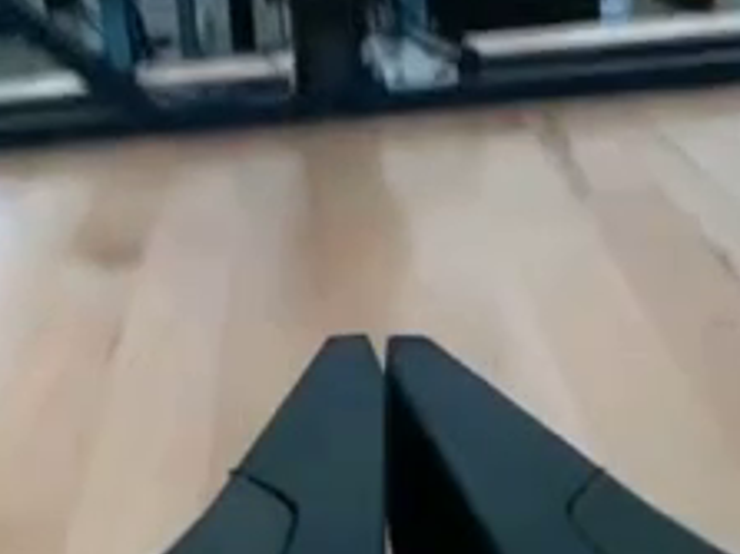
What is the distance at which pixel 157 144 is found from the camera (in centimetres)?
73.7

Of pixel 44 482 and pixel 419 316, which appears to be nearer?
pixel 44 482

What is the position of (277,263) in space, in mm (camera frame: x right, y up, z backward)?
(-49, 7, -551)

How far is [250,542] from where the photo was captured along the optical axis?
0.218ft

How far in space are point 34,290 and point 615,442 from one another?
298 millimetres

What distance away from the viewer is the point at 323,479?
0.07 m

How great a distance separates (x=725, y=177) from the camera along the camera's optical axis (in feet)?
2.01

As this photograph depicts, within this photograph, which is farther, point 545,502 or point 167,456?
point 167,456

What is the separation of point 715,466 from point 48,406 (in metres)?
0.26

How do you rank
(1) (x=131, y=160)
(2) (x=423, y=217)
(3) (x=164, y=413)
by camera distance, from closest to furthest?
(3) (x=164, y=413) → (2) (x=423, y=217) → (1) (x=131, y=160)

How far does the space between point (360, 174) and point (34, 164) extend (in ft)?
0.75

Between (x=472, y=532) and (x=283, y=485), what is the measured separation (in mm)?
13

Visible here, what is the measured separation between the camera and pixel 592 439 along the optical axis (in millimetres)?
402

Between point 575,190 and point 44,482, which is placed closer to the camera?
point 44,482

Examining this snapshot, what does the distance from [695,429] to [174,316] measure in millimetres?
234

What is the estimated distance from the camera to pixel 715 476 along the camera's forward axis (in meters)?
0.38

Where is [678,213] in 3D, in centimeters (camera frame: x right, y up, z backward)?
(15.7, 3.4, -57.5)

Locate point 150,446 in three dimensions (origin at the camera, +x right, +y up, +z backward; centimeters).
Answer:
(-8.4, -6.4, -41.1)

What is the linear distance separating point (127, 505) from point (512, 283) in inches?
8.48

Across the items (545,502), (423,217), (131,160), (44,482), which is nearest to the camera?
(545,502)

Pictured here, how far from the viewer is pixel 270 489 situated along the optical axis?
74 mm

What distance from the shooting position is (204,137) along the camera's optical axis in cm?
73.7

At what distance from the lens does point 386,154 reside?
68.4 cm
